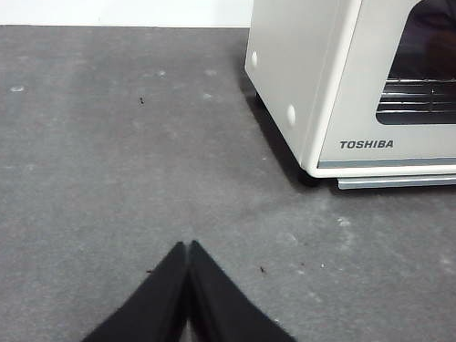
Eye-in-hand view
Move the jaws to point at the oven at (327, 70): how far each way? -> 9.2 centimetres to the right, then 2.5 centimetres up
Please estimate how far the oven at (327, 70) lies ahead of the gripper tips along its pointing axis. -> 17.4 centimetres
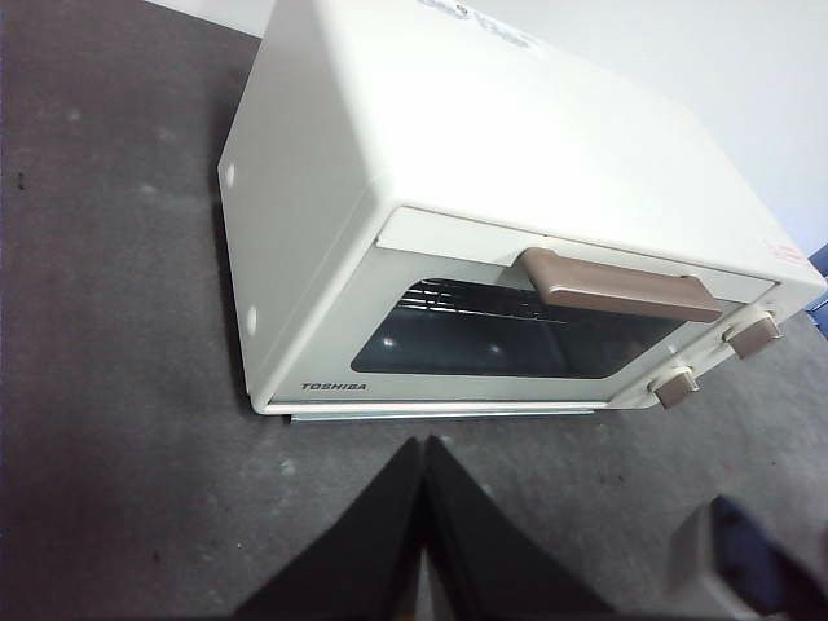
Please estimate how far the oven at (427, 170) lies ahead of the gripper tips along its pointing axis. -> 14.3 centimetres
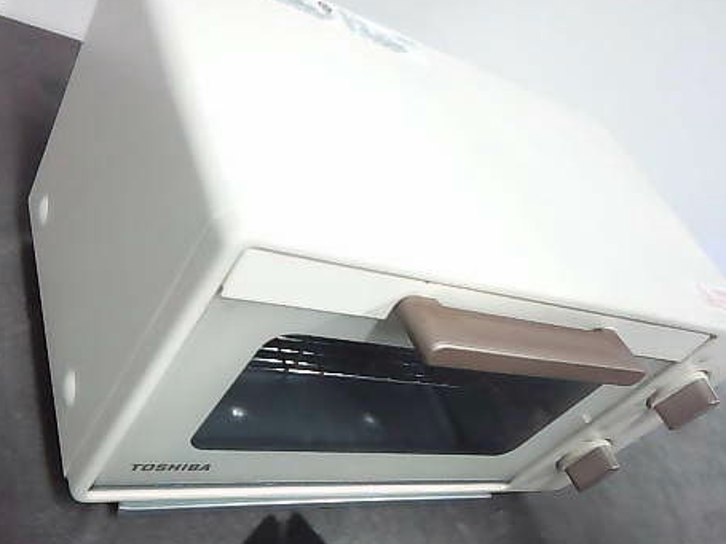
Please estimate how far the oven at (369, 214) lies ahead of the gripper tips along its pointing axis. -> 16.9 centimetres
